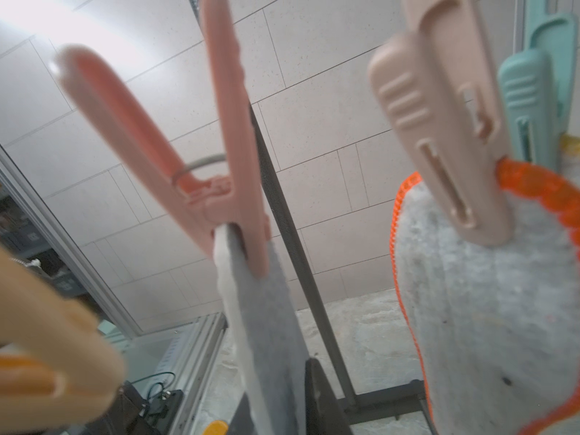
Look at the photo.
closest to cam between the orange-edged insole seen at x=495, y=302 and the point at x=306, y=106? the orange-edged insole seen at x=495, y=302
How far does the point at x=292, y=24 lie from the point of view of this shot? 44.8 cm
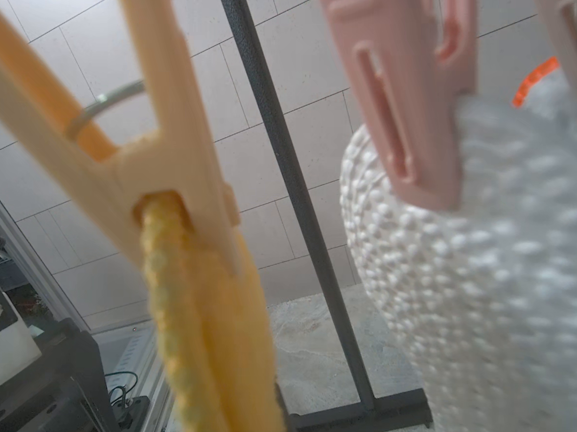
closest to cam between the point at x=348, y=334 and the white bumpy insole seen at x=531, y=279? the white bumpy insole seen at x=531, y=279
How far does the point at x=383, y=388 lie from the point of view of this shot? 43.8 cm
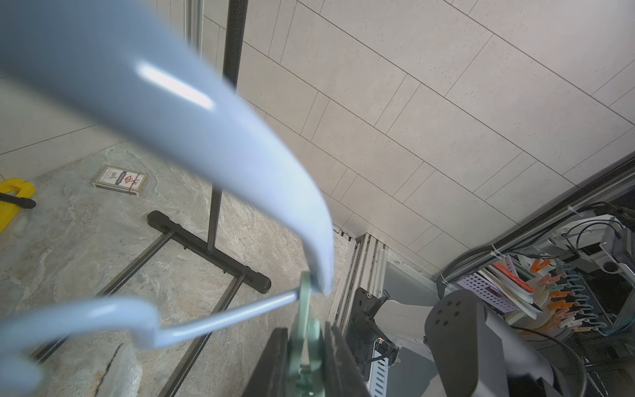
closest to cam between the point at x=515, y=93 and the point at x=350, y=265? the point at x=515, y=93
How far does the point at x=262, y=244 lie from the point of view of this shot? 60.0 cm
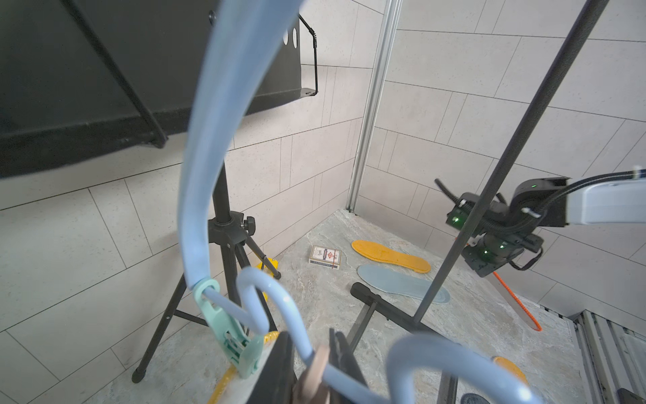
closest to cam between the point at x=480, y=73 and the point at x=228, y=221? the point at x=228, y=221
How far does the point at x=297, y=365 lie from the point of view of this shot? 30.4 cm
